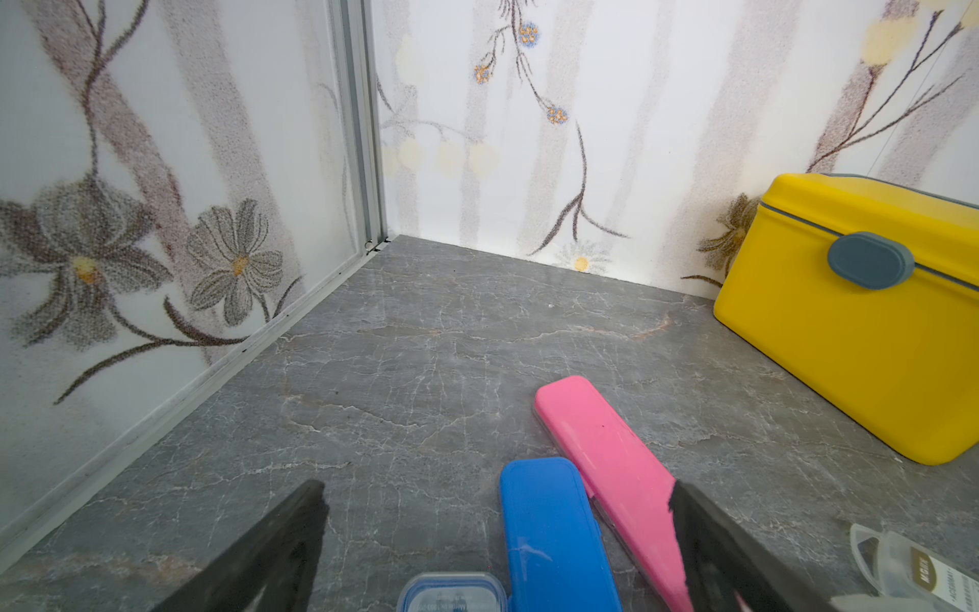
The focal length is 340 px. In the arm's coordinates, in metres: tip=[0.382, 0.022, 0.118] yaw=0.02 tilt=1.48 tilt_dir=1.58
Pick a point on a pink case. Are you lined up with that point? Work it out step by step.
Pink case: at (627, 479)
Spot straight below the gripper: below the picture
Gap right in the picture ≈ 0.087 m
Gap up in the picture ≈ 0.066 m
Picture right, in the arm's axes = (cos(yaw), sin(yaw)) = (cos(0.02), sin(0.02)) = (1.000, 0.020)
Picture up, in the arm's axes = (-sin(yaw), cos(yaw)) = (-0.020, 1.000)
Move = gap right × picture right + gap up × picture up = 0.087 × (1.000, 0.020) + 0.066 × (-0.020, 1.000) = (0.086, 0.068) m
Goal = tip + move = (0.382, 0.022) + (0.086, 0.068) = (0.468, 0.090) m
Distance to move = √(0.086² + 0.068²) = 0.110 m
Lined up (within 0.02 m)? 0.110 ≥ 0.02, so no
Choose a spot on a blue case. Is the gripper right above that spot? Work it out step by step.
Blue case: at (556, 551)
Spot straight below the gripper: below the picture
Gap right in the picture ≈ 0.039 m
Gap up in the picture ≈ 0.027 m
Picture right, in the arm's axes = (cos(yaw), sin(yaw)) = (cos(0.02), sin(0.02)) = (1.000, 0.020)
Picture up, in the arm's axes = (-sin(yaw), cos(yaw)) = (-0.020, 1.000)
Move = gap right × picture right + gap up × picture up = 0.039 × (1.000, 0.020) + 0.027 × (-0.020, 1.000) = (0.038, 0.028) m
Goal = tip + move = (0.382, 0.022) + (0.038, 0.028) = (0.420, 0.050) m
Distance to move = √(0.038² + 0.028²) = 0.047 m
Lined up (within 0.02 m)? 0.047 ≥ 0.02, so no
